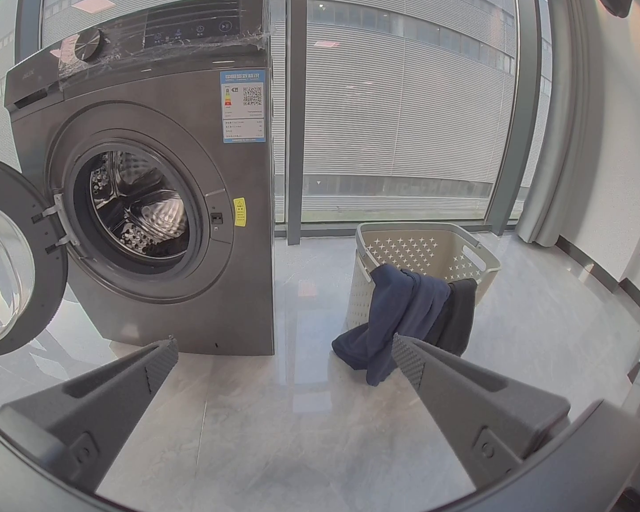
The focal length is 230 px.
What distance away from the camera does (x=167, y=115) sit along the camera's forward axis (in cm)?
26.1

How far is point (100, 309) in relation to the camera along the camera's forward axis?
0.47 meters

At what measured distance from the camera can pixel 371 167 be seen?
1.22 metres

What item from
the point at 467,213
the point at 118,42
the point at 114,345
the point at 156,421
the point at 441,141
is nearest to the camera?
the point at 118,42

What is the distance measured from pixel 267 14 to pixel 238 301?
0.54 meters

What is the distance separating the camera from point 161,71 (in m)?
0.22

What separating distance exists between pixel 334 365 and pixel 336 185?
0.91m

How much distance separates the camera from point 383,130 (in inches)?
43.47

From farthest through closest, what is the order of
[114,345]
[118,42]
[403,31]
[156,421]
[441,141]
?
1. [441,141]
2. [403,31]
3. [114,345]
4. [156,421]
5. [118,42]

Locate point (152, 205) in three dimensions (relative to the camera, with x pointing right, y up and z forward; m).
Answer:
(-0.548, 0.156, 0.618)

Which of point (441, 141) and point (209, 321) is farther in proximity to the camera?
point (441, 141)

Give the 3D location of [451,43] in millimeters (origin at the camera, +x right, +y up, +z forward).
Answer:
(777, 1099, 857)

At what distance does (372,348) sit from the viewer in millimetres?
531

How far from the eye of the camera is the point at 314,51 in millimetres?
807

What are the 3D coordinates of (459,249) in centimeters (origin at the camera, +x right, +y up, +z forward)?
(45.9, 1.0, 71.5)

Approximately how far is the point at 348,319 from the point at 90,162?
82.7cm

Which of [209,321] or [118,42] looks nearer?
[118,42]

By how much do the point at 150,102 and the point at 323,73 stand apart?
3.046ft

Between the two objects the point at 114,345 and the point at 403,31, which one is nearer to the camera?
the point at 114,345

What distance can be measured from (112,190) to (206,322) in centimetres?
54.8

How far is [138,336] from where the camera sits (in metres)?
0.55

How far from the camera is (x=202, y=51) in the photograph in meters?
0.22

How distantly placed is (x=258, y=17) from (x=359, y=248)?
52.6cm
